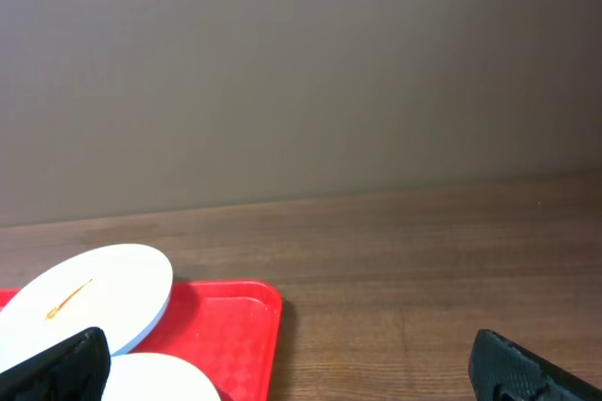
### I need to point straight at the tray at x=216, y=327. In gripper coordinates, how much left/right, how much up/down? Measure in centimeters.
It's 7.3cm to the left and 19.1cm down in the gripper's frame.

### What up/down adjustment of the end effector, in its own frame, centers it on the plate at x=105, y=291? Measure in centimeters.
Shift 19.4cm down.

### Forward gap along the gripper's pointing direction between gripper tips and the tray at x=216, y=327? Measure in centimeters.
21.7cm more.

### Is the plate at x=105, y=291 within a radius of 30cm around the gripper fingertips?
no

